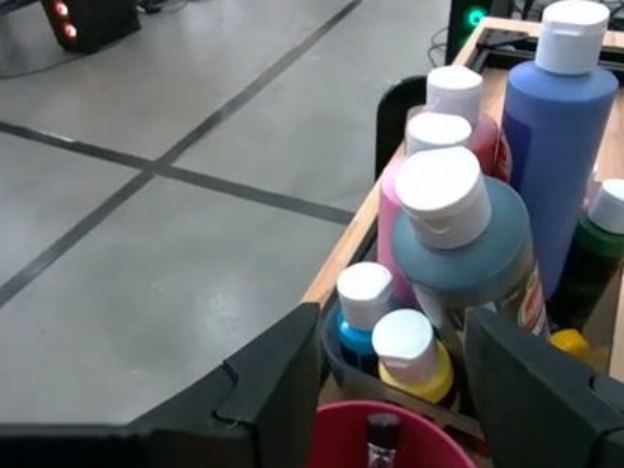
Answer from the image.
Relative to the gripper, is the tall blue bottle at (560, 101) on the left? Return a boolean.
False
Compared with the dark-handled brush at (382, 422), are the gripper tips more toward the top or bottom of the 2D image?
Top
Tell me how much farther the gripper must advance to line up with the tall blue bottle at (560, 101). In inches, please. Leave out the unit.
5.1
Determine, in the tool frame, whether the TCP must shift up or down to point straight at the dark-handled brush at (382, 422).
down
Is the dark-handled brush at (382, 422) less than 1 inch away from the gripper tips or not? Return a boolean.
False
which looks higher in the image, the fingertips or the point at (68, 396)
The fingertips
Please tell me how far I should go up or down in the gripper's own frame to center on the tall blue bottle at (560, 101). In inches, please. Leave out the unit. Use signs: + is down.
-1.7
